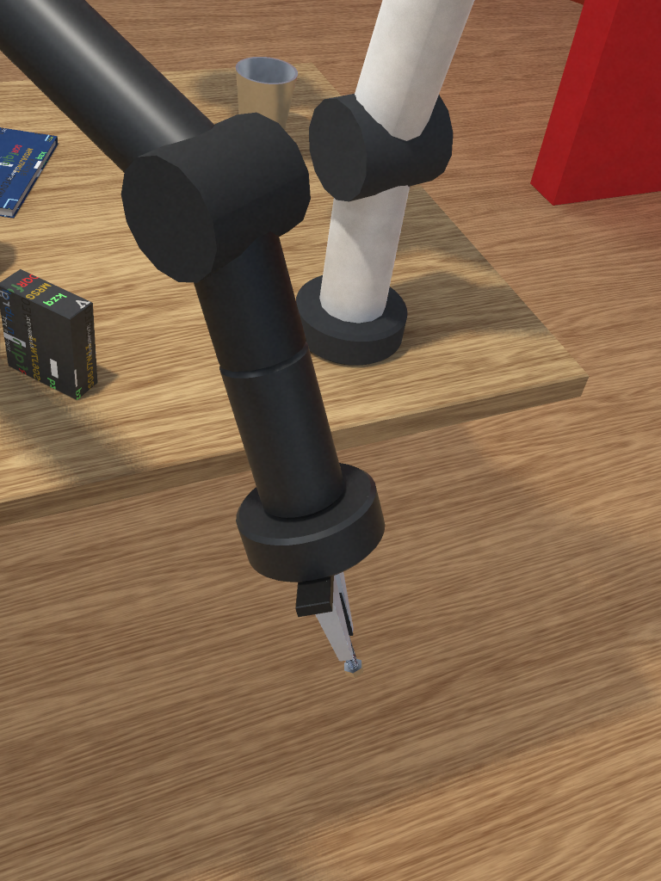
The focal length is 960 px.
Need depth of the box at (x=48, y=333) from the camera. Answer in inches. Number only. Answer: 30.1
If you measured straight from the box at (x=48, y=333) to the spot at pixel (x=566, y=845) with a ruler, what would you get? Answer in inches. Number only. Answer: 44.0
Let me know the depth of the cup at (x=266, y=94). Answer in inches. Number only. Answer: 42.6
